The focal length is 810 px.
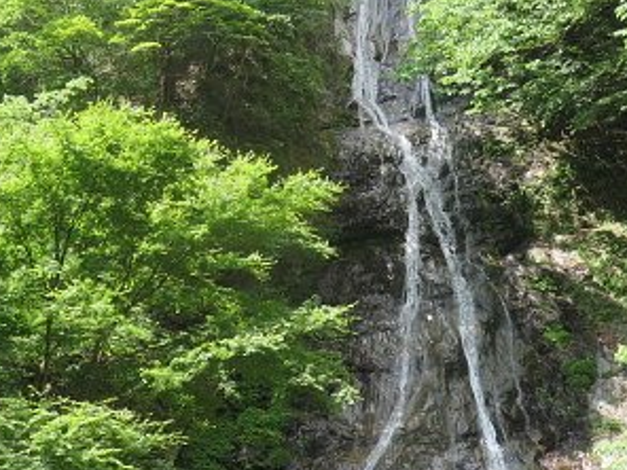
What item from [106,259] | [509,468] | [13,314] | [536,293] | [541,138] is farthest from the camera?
[541,138]

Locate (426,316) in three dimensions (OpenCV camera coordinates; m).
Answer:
(1.84, 1.32, 14.20)

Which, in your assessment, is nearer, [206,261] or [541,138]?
[206,261]

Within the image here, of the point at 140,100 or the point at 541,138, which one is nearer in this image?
the point at 140,100

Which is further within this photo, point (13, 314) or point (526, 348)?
point (526, 348)

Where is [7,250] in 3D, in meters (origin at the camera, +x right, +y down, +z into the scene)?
(-3.36, 0.19, 8.61)

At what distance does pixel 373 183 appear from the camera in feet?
53.3

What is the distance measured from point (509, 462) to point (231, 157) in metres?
6.30

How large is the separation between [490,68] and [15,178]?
1010 cm

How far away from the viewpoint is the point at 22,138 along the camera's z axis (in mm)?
8671

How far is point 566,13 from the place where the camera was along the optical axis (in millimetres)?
13710

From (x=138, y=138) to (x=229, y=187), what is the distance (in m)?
1.31

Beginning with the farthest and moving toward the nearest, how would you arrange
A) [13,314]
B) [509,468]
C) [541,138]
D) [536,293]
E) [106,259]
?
[541,138], [536,293], [509,468], [106,259], [13,314]

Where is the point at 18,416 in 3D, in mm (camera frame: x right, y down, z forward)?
(-2877, 1757, 7815)

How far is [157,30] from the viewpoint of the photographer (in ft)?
45.0

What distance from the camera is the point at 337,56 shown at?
62.1 ft

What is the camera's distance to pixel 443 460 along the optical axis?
1225 cm

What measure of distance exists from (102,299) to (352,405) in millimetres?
5721

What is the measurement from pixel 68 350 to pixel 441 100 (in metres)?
11.6

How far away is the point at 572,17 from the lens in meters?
14.0

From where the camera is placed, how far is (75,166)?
28.8 feet

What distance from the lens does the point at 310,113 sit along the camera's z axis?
1641 cm

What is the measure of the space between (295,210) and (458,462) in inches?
172
